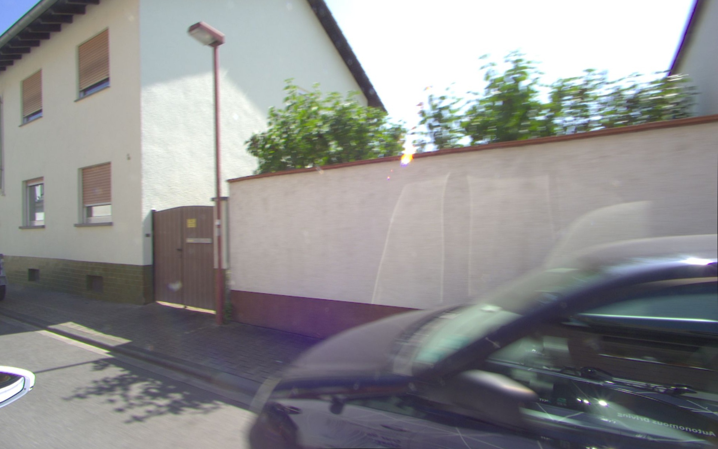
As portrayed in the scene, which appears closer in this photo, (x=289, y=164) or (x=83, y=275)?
(x=289, y=164)

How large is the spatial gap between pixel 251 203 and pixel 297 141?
1153 millimetres

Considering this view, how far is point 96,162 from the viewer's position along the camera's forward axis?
8.20 metres

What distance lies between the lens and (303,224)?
5.09 meters

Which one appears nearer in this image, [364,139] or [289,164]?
[364,139]

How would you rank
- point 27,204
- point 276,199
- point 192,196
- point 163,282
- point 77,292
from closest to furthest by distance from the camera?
point 276,199, point 163,282, point 192,196, point 77,292, point 27,204

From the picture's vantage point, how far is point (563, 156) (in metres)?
3.51

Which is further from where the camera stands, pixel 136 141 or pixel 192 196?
pixel 192 196

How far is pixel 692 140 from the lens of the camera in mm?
3030

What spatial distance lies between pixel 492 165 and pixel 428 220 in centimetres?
88

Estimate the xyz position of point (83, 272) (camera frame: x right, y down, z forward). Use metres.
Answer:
(-6.41, 0.92, 8.55)

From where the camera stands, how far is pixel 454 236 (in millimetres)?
4046

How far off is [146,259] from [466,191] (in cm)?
632

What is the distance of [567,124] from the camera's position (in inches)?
164

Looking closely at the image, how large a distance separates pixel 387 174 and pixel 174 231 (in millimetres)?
4662

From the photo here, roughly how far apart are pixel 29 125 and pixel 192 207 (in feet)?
25.3

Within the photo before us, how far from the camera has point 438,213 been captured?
13.5 feet

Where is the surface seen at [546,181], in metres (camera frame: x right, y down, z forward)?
(1.83, -0.47, 3.59)

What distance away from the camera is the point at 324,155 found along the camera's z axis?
5074 millimetres

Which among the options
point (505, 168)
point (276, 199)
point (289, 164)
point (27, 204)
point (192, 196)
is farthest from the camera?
point (27, 204)

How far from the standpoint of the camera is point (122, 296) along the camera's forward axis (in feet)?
25.0

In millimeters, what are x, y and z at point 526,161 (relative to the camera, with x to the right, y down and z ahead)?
(1676, -671, 3680)

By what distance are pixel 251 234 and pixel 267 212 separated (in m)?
0.44
